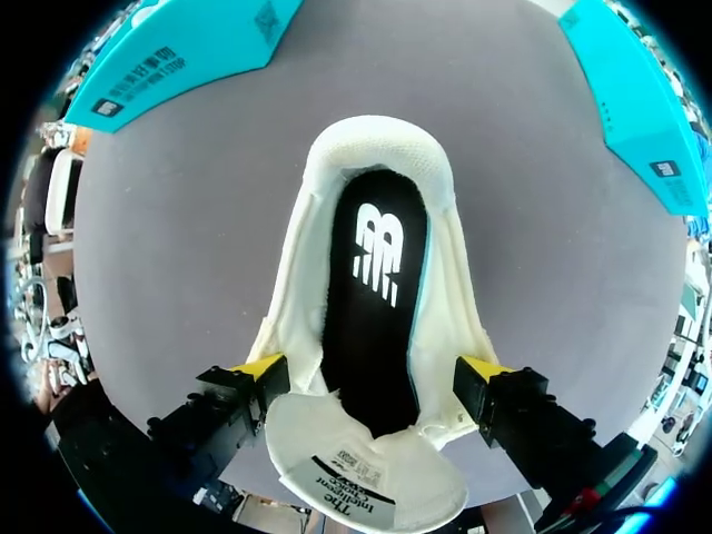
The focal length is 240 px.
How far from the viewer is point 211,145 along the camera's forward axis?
0.527ft

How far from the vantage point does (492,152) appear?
0.161m

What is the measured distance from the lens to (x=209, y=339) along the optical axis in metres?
0.191

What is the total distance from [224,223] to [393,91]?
18.5 centimetres

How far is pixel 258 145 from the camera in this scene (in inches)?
6.39

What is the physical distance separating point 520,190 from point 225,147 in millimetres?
268

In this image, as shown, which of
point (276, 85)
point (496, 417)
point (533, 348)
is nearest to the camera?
point (496, 417)

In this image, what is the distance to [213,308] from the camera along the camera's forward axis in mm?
186

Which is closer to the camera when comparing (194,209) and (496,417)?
(496,417)

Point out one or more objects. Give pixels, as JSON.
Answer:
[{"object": "black insole", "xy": [377, 313]}, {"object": "tongue", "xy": [368, 472]}]

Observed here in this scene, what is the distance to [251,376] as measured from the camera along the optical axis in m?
0.073

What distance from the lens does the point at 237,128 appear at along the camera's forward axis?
159mm

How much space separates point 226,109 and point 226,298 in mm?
187

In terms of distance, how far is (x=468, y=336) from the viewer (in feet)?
0.337

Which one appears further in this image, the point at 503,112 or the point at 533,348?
the point at 533,348

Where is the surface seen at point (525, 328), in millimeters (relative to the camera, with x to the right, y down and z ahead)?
(147, 53, 186)

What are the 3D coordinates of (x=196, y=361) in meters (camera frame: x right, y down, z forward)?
(-0.200, 0.099, 0.196)
